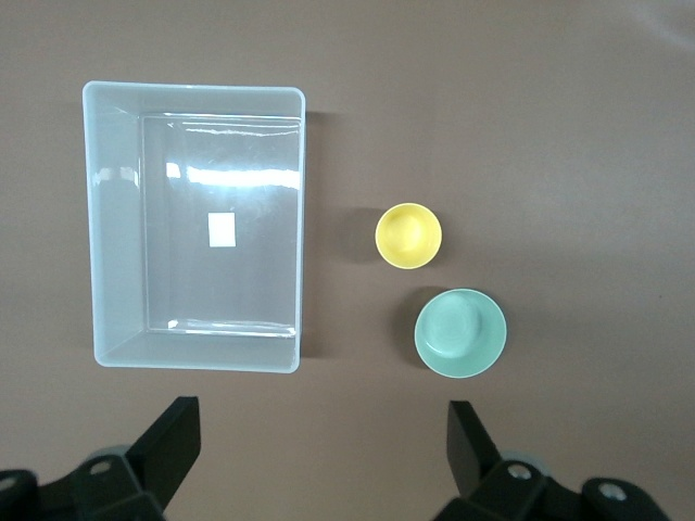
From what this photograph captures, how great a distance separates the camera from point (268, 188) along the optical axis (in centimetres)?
56.2

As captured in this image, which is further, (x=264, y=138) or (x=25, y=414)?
(x=25, y=414)

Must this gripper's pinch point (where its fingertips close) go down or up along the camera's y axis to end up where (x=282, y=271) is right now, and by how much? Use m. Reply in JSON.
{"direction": "up", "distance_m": 0.053}

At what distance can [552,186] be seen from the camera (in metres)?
0.563

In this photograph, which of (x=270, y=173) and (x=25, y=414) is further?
(x=25, y=414)

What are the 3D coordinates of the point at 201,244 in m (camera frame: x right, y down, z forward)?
(-0.203, -0.028, 0.571)

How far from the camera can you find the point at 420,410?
1.980 feet

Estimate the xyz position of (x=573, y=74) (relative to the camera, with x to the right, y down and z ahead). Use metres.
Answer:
(0.291, -0.250, 0.545)

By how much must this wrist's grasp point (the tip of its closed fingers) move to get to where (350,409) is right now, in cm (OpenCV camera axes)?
(0.9, 14.5, 43.8)

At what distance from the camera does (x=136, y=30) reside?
535 mm

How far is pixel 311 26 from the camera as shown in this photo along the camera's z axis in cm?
53.6

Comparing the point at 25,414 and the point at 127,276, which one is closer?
the point at 127,276

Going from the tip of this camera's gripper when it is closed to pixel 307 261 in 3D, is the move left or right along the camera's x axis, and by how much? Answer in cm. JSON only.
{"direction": "left", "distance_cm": 4.8}

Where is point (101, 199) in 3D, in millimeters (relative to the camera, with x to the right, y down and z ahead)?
(-290, -77, 485)

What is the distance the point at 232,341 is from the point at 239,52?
38.0 centimetres

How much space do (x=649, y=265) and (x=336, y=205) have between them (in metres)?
0.442

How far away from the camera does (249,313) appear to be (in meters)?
0.584

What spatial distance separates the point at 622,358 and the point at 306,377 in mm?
450

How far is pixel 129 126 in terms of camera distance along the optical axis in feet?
1.763

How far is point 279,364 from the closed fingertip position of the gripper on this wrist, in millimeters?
352

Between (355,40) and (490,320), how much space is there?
409mm

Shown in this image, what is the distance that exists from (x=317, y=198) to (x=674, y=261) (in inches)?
19.69

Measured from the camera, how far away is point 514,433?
60.8 centimetres

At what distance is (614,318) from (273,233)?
0.490 meters

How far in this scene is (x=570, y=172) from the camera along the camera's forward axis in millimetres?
561
